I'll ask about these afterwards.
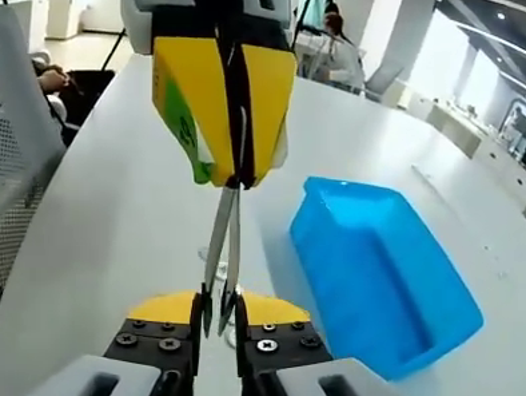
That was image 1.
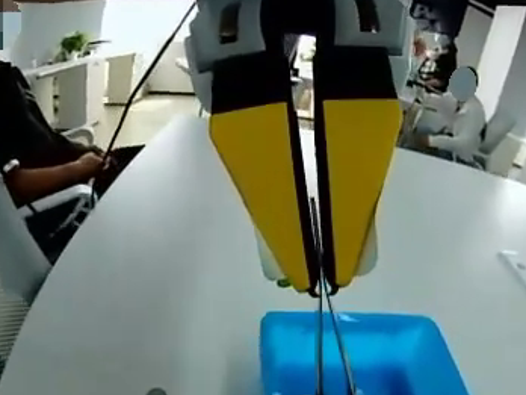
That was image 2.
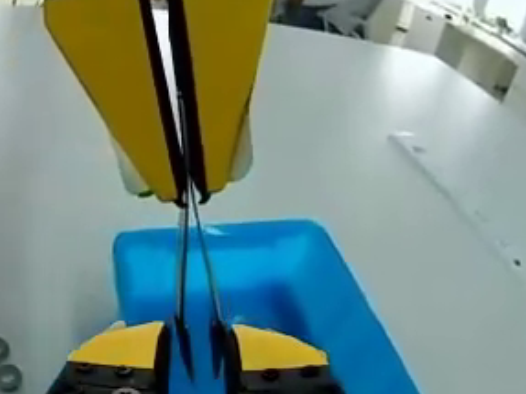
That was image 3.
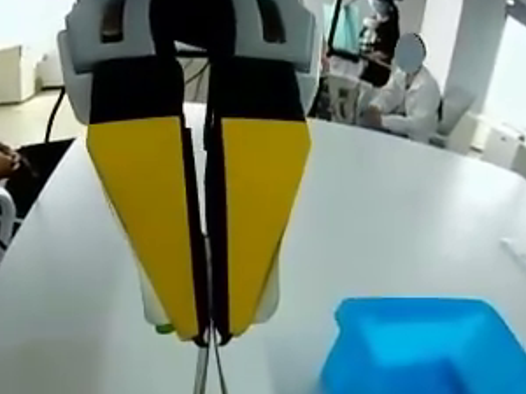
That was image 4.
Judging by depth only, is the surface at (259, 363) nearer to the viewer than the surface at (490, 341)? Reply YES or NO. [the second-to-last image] YES.
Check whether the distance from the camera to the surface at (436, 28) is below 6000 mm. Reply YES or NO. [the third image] YES.
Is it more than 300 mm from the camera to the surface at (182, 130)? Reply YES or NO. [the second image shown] YES.
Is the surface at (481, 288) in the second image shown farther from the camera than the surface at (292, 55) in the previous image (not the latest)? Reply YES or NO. NO.
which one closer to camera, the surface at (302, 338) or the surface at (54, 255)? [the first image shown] The surface at (302, 338).
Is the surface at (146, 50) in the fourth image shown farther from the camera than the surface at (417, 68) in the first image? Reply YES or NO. NO.
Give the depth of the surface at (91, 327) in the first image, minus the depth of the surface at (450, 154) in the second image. -1800 mm.
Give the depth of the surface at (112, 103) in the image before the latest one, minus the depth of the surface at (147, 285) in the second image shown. -196 mm.
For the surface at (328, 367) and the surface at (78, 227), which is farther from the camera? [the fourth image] The surface at (78, 227).
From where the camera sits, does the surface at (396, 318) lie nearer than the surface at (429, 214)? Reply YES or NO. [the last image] YES.
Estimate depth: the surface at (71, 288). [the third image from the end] 249 mm.
